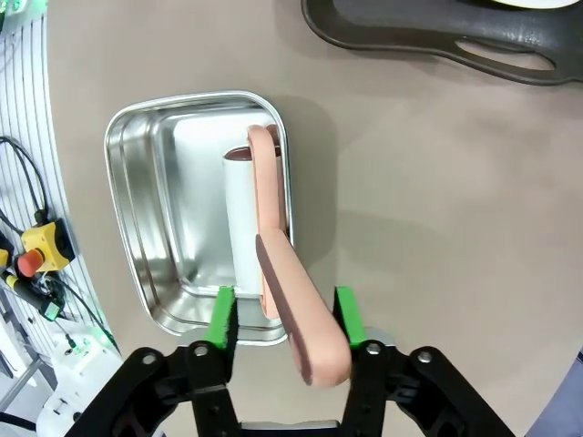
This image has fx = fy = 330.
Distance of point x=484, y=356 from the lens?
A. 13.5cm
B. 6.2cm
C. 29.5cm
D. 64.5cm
C
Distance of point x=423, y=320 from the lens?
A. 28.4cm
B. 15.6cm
A
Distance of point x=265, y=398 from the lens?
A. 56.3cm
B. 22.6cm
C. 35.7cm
C
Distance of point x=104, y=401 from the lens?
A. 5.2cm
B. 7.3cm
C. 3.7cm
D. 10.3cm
B
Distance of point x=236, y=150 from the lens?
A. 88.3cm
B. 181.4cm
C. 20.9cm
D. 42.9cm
C
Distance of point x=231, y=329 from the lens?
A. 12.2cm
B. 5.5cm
A
